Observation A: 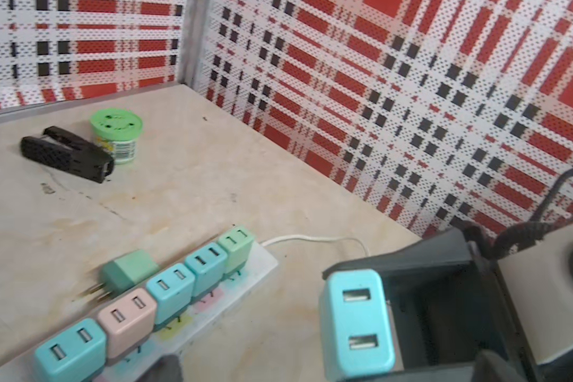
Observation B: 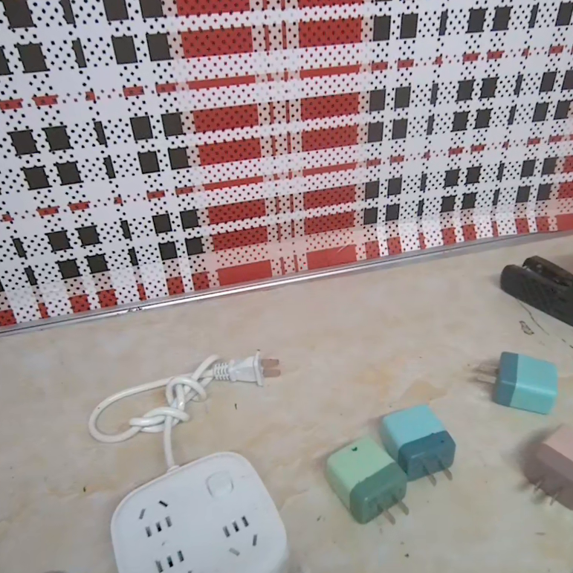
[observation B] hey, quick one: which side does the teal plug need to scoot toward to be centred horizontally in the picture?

Left

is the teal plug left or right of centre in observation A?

Left

